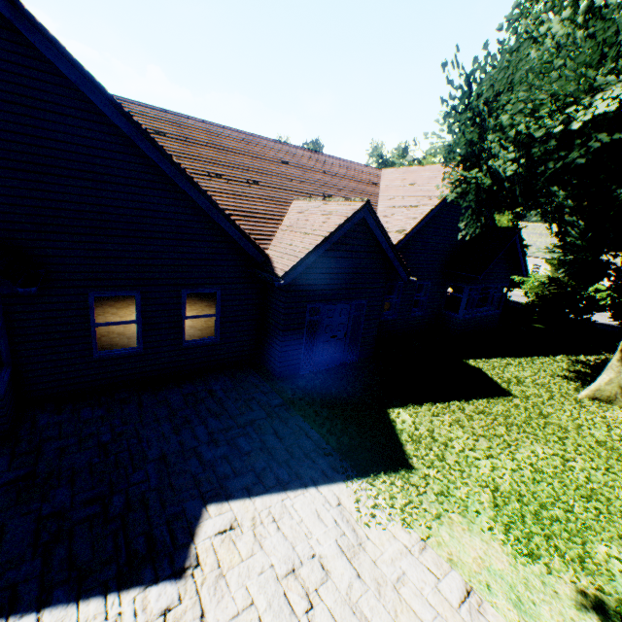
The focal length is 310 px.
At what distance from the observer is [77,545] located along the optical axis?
169 inches

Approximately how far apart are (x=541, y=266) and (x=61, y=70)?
48.8 metres

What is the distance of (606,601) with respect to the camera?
4.36m

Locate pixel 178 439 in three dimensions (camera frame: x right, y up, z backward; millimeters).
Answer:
(-2756, -2675, -6461)

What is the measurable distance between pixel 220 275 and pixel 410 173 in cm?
1180

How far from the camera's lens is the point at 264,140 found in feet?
43.2

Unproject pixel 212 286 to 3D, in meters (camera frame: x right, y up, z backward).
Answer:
(-2.73, 0.69, -8.60)

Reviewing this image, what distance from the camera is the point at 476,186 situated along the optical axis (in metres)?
9.88

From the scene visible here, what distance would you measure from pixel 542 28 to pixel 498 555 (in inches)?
429

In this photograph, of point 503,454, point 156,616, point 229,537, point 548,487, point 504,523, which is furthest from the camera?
point 503,454

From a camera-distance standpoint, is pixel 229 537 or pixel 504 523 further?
pixel 504 523

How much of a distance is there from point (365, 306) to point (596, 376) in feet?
31.8

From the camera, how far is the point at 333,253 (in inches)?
365

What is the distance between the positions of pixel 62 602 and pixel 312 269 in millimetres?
7651

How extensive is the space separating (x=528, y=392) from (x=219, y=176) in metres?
12.4

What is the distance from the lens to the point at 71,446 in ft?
19.6

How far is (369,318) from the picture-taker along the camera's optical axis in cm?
1105

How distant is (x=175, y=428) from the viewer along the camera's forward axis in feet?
22.3

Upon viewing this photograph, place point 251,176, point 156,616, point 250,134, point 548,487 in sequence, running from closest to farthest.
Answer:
point 156,616 → point 548,487 → point 251,176 → point 250,134

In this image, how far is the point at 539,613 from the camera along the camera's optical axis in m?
4.11

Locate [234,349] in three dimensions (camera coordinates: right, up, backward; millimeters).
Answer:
(-2350, -1182, -9578)

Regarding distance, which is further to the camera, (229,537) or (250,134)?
(250,134)
